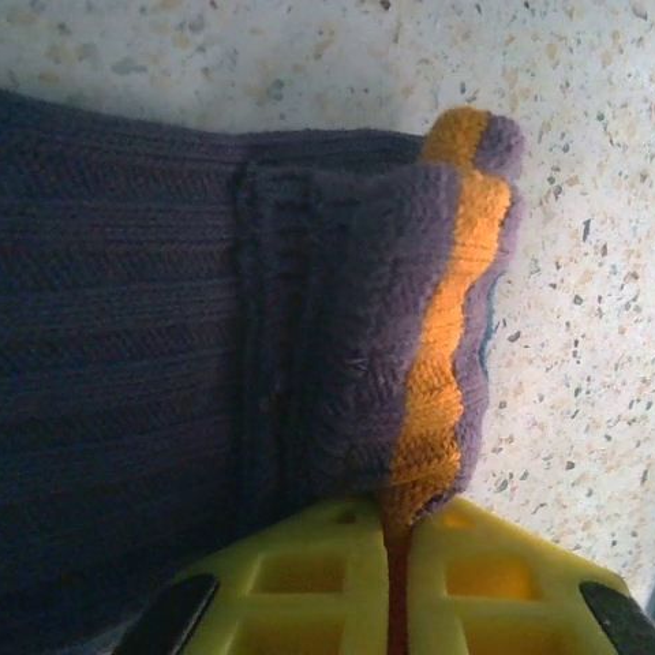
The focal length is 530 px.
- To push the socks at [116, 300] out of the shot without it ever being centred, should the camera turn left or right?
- right
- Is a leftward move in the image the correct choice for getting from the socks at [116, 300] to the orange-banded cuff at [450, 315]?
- no
